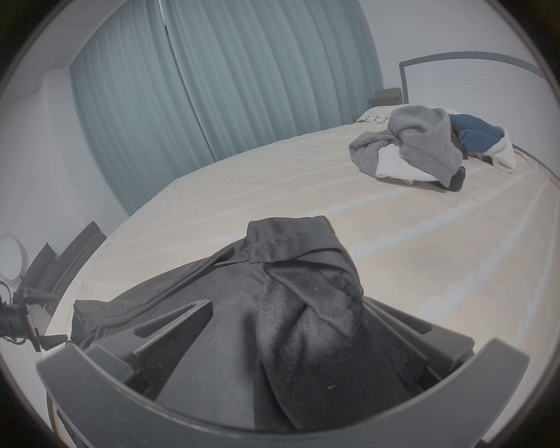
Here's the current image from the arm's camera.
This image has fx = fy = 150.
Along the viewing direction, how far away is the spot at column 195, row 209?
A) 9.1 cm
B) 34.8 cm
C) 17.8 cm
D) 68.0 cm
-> B
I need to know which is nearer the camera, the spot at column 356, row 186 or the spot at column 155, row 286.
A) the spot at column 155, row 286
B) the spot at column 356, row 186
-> A
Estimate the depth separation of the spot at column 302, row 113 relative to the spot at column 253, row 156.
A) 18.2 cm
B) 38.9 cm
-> B
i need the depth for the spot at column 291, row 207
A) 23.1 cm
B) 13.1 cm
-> A
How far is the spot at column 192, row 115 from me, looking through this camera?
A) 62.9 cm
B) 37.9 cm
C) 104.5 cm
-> C
